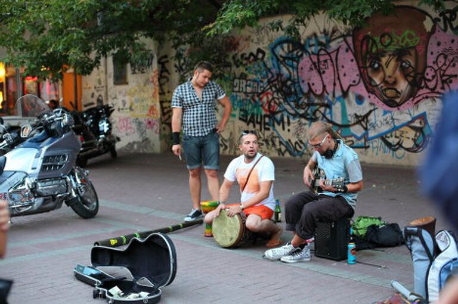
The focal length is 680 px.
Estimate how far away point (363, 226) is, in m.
6.906
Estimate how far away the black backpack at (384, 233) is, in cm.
681.2
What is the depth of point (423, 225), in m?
5.309
